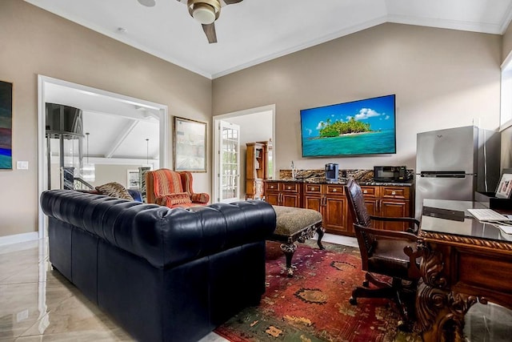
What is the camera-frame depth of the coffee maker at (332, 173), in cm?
423.8
